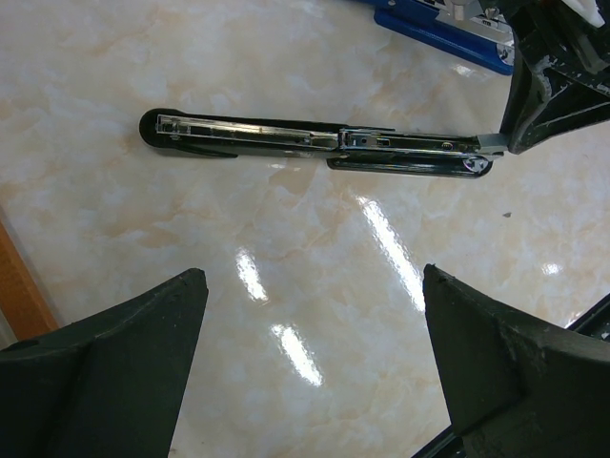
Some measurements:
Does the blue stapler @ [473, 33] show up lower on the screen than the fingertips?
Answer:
No.
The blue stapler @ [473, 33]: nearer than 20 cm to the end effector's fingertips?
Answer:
No.
